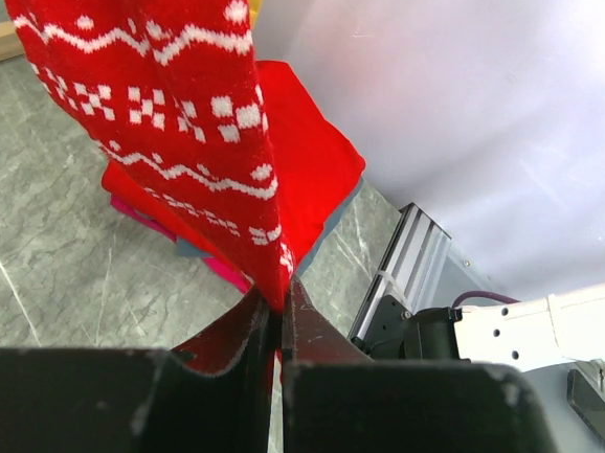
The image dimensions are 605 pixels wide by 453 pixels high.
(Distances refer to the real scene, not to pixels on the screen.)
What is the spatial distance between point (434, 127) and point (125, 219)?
422mm

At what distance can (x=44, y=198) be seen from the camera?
14.66 inches

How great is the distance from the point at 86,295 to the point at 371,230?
1.248 feet

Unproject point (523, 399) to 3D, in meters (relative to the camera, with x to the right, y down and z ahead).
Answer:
(0.018, 0.014, 0.033)

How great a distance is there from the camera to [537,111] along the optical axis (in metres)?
0.51

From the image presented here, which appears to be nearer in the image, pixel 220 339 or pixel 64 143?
pixel 220 339

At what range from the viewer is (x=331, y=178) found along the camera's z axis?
1.707ft

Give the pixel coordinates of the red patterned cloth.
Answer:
(184, 115)

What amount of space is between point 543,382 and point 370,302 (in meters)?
0.37

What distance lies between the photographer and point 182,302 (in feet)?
1.32

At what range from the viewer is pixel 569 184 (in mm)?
552

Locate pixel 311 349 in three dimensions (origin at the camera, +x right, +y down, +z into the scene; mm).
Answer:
(2, 24, 80)

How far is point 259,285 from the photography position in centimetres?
12.0

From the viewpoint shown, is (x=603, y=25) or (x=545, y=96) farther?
(x=545, y=96)

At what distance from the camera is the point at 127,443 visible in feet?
0.10

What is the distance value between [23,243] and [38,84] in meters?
0.18

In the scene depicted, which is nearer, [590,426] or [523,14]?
[523,14]

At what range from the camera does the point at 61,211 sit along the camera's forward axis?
37.5 centimetres
